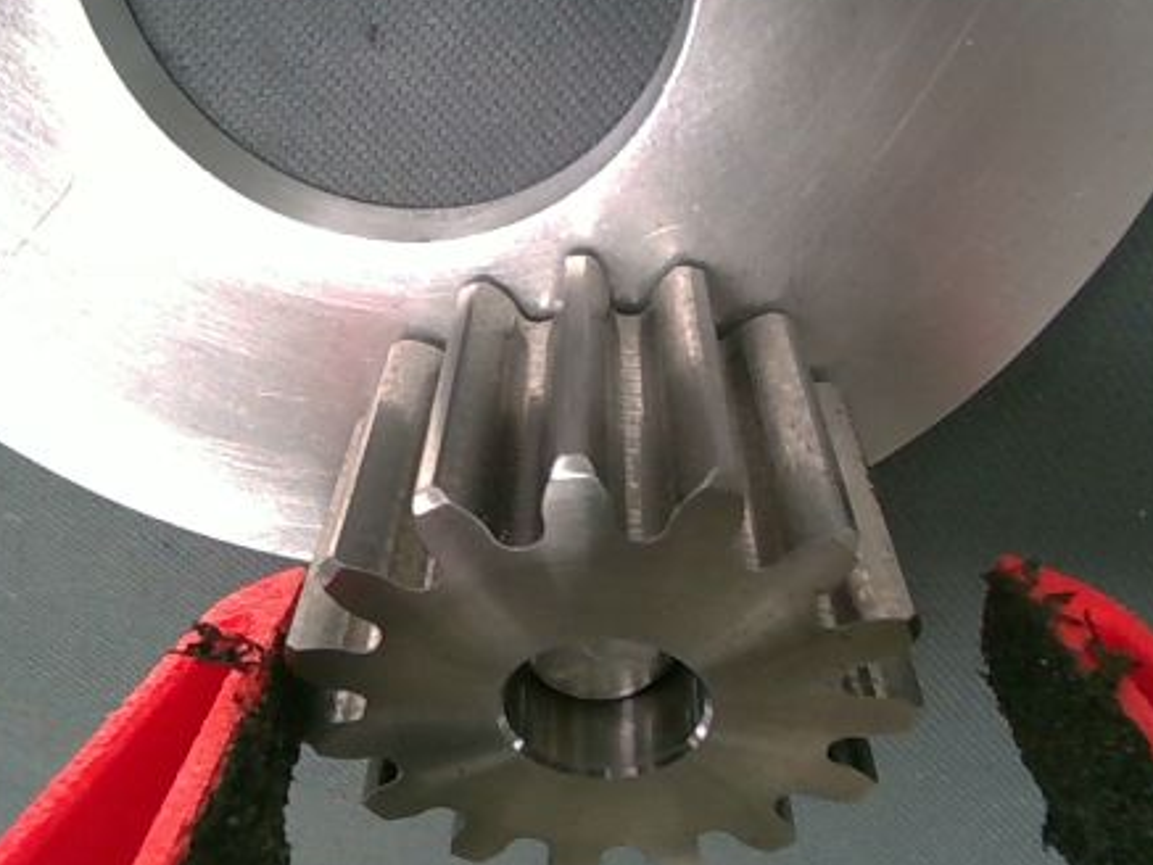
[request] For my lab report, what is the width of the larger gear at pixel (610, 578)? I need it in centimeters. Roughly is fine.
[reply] 5
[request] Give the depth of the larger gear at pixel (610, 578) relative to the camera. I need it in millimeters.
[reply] 72
